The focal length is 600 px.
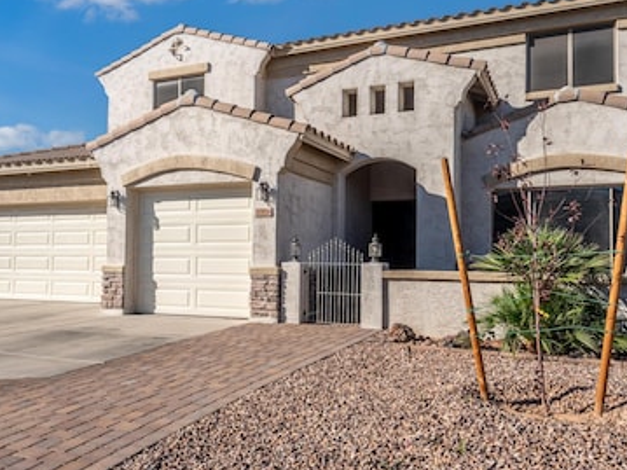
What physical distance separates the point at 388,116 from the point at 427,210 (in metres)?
2.38

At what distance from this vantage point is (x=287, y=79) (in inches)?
690

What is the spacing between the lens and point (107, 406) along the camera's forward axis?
235 inches

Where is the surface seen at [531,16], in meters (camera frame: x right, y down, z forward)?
(5.34, -5.36, 14.62)

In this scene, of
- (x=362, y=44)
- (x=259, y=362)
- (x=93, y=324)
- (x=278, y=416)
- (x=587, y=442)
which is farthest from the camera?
(x=362, y=44)

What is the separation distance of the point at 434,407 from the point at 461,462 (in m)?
1.30

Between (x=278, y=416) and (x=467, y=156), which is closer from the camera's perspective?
(x=278, y=416)

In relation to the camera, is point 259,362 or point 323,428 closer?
point 323,428

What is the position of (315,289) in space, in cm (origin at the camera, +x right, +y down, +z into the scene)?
(2, 107, 1187)

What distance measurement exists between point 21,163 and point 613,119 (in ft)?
47.7

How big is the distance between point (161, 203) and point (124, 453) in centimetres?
922

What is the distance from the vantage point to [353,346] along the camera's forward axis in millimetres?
9250

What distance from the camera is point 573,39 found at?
14.6m

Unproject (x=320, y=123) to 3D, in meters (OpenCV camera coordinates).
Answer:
(0.16, -2.75, 14.60)

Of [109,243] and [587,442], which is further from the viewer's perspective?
[109,243]

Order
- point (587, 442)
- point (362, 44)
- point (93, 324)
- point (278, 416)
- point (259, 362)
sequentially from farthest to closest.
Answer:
point (362, 44), point (93, 324), point (259, 362), point (278, 416), point (587, 442)

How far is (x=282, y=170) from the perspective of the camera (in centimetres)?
1180

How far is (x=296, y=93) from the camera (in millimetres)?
14916

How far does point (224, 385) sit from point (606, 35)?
12767 mm

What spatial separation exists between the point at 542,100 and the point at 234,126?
7.26 m

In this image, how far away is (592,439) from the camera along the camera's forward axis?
192 inches

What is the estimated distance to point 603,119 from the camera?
12095 millimetres

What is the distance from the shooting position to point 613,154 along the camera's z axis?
39.3 ft
